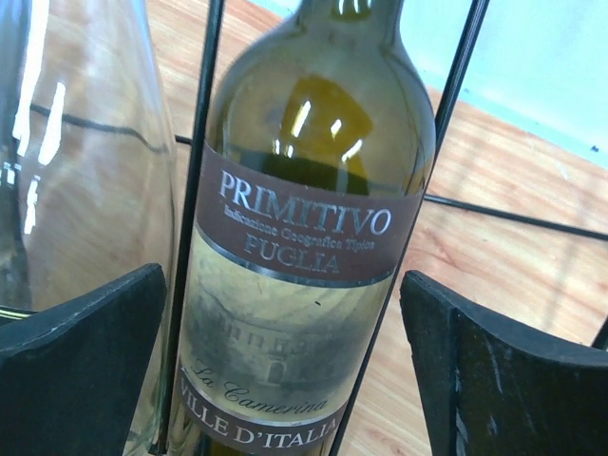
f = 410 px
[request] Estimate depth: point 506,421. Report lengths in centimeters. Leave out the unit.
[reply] 7.2
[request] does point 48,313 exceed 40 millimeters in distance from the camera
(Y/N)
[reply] Y
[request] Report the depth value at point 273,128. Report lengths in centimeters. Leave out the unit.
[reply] 10.8
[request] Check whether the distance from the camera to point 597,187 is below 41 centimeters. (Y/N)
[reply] Y
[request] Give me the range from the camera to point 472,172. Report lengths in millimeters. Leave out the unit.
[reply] 312
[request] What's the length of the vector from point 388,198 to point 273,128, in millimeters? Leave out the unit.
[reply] 37
